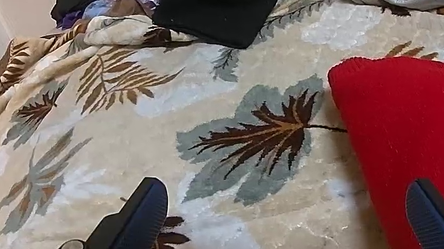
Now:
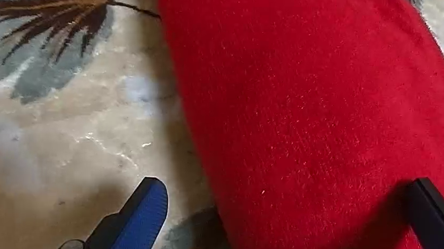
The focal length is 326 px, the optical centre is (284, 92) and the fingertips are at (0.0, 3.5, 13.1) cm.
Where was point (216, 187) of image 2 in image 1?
out of view
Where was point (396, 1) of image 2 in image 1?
out of view
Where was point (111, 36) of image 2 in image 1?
[311, 151]
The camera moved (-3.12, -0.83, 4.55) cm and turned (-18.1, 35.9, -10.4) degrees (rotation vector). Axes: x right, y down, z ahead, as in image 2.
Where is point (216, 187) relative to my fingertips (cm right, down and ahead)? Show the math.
Same point in image 1: out of view, so can't triangulate
Depth ≈ 12.6 cm
Right of the camera ≈ -2.7 cm
Down from the camera ≈ 3.9 cm
From the fingertips = (right, down, depth) − fingertips = (-2.7, 3.9, 12.6) − (0.0, 3.5, 13.1) = (-2.7, 0.4, -0.5) cm
Between the fingers? maybe
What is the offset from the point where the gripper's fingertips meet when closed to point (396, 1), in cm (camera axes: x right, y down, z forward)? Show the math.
Same point in image 1: out of view, so can't triangulate
Depth ≈ 19.8 cm
Right of the camera ≈ 7.3 cm
Down from the camera ≈ -5.9 cm
From the fingertips = (right, down, depth) − fingertips = (7.3, -5.9, 19.8) − (0.0, 3.5, 13.1) = (7.3, -9.4, 6.7) cm
Between the fingers? no
